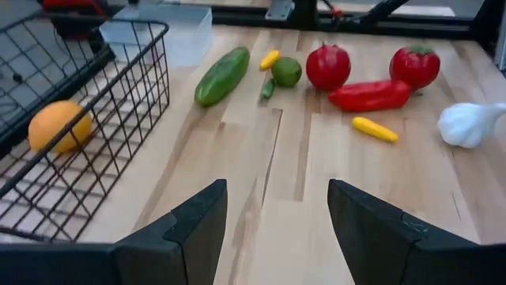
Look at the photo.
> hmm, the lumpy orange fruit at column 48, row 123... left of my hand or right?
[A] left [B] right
[A] left
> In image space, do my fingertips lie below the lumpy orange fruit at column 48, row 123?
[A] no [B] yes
[B] yes
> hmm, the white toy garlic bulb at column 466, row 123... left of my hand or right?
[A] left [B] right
[B] right
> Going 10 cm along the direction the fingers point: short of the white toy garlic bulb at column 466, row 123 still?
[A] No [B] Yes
[B] Yes
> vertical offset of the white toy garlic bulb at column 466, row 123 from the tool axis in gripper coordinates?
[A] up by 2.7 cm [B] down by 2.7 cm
[B] down by 2.7 cm
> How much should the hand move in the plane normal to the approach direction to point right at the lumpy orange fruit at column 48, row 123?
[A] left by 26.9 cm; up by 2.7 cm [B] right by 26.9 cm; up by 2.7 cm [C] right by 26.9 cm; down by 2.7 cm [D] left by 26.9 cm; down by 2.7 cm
[D] left by 26.9 cm; down by 2.7 cm
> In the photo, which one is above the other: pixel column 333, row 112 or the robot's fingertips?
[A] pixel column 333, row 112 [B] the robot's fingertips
[A] pixel column 333, row 112
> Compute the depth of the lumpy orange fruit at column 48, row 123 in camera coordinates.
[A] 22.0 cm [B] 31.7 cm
[B] 31.7 cm
